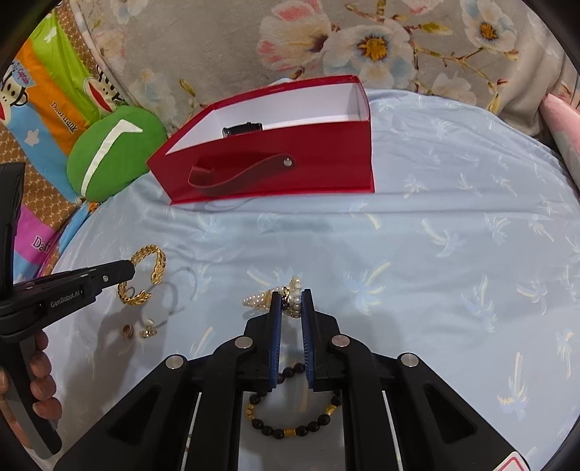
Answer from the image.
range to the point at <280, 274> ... 19.9 centimetres
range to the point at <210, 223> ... 26.0 centimetres
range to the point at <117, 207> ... 42.2 centimetres
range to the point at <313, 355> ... 7.0 centimetres
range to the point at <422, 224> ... 20.0 centimetres
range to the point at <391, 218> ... 21.2 centimetres
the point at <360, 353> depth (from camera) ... 6.5 centimetres
